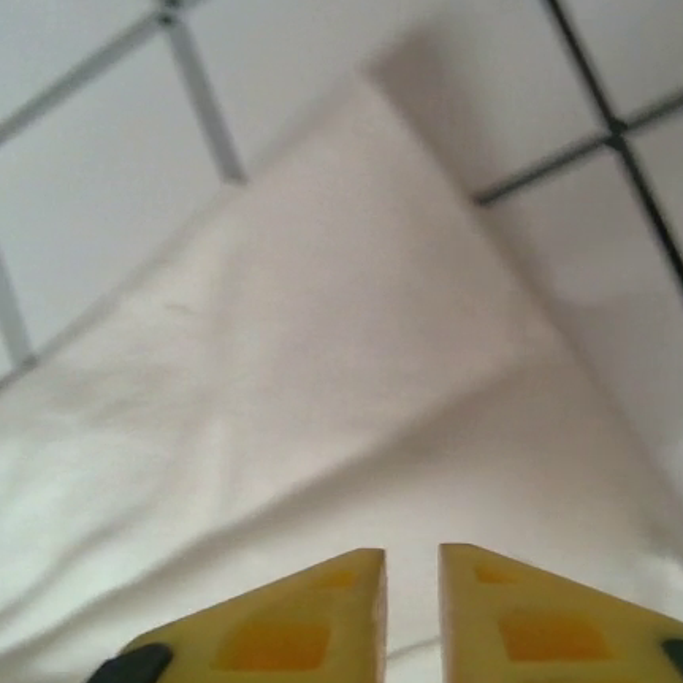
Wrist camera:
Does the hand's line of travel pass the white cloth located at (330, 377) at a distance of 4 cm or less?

yep

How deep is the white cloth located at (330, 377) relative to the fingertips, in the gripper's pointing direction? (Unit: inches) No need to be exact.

3 in

